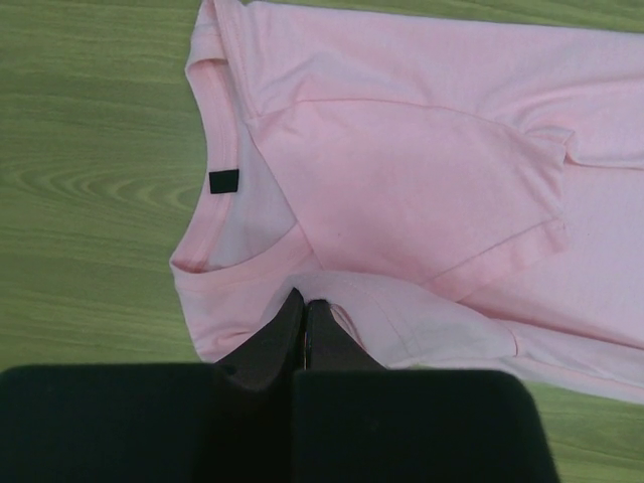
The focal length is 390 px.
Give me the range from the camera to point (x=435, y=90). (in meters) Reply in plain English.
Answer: Point (x=435, y=90) lies at roughly 0.267m from the camera.
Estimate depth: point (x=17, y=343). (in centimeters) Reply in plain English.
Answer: Seen from the camera, point (x=17, y=343) lies at a depth of 31.2cm.
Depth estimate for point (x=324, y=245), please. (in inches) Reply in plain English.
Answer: From the viewpoint of this photo, point (x=324, y=245) is 11.4in away.
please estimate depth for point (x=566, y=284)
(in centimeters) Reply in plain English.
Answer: Seen from the camera, point (x=566, y=284) lies at a depth of 29.1cm.
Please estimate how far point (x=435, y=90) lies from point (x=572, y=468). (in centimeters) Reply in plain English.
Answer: Measured point to point, point (x=435, y=90) and point (x=572, y=468) are 32.2cm apart.
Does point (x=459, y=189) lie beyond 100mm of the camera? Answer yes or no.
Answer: Yes.
